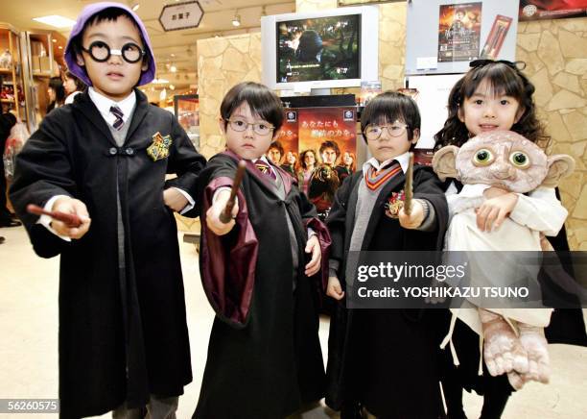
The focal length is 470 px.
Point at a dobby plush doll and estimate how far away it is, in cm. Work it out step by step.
Location: (505, 236)
Edge pixels: (498, 131), (517, 388)
Apparent size = √((517 - 498)² + (388 - 131)²) = 258 px
Physical size ≈ 52.8 cm
Depth = focal length × physical size / apparent size = 470 × 52.8 / 258 = 96.2 cm
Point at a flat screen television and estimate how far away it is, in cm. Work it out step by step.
Location: (320, 48)
Edge pixels: (263, 57), (378, 40)
Apparent size = √((378 - 263)² + (57 - 40)²) = 116 px
Physical size ≈ 48.0 cm
Depth = focal length × physical size / apparent size = 470 × 48.0 / 116 = 194.5 cm
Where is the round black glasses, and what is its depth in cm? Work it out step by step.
Location: (106, 52)
Edge pixels: (82, 48), (146, 53)
Apparent size = √((146 - 82)² + (53 - 48)²) = 64 px
Physical size ≈ 13.6 cm
Depth = focal length × physical size / apparent size = 470 × 13.6 / 64 = 99.9 cm
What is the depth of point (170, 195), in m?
1.062
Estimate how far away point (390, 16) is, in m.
2.544
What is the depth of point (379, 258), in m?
1.077
